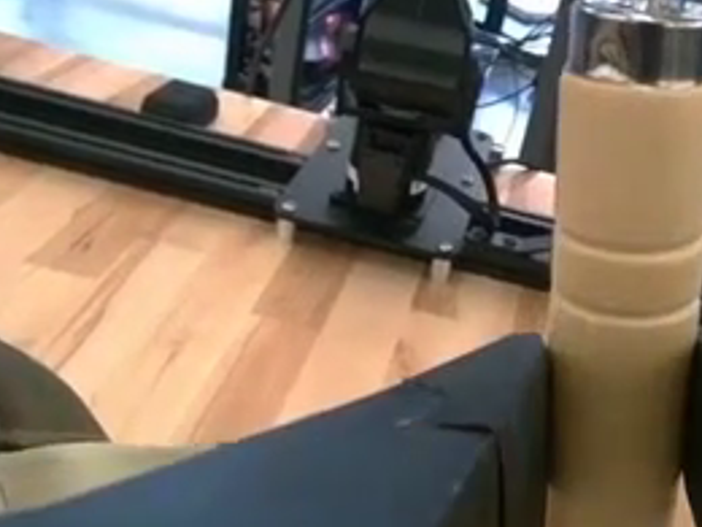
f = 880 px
Between point (x=98, y=331) and point (x=292, y=60), which is at greater depth?
Answer:
Point (x=292, y=60)
distance from camera to point (x=336, y=347)? No need to be exact.
Answer:
About 518 mm
Depth-wise, which is further back, point (x=68, y=149) or point (x=193, y=428)?
Answer:
Point (x=68, y=149)
How far is point (x=622, y=41) from where the picture was taken? No need to be exact.
Answer:
About 83 mm
Distance of point (x=12, y=228) from the lens? No need to be exact.
Answer:
About 577 mm
How much is the distance from point (x=98, y=331) to point (x=68, y=149)? No need to be exact.
Answer:
About 189 mm
Distance from point (x=193, y=428) to point (x=622, y=41)? No need to be exact.
Answer:
About 396 mm
